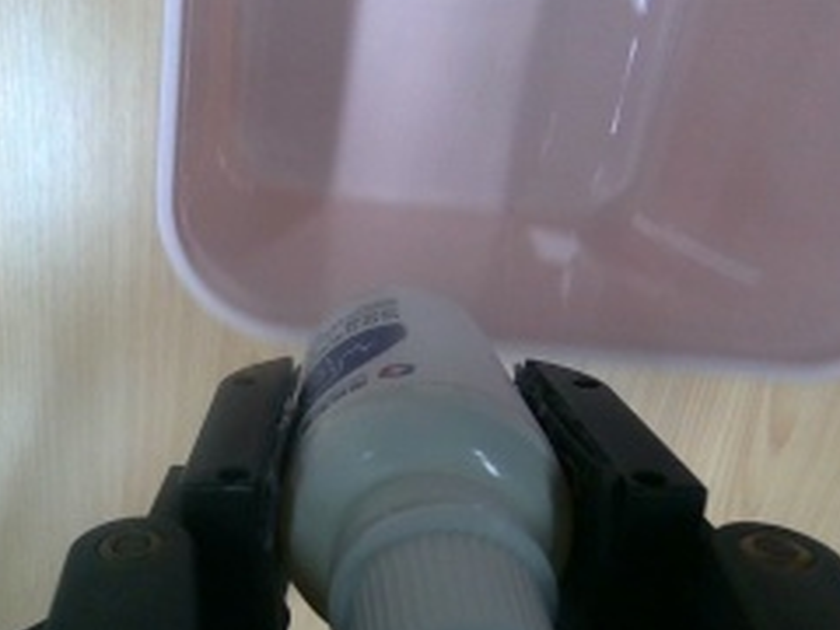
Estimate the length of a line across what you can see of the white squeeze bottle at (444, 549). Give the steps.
Actual span: about 2.9 cm
Endpoints: (285, 549), (565, 549)
Span in the image = 565 - 285 = 280 px
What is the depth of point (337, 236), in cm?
26.6
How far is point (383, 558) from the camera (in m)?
0.068
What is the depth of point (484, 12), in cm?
23.9
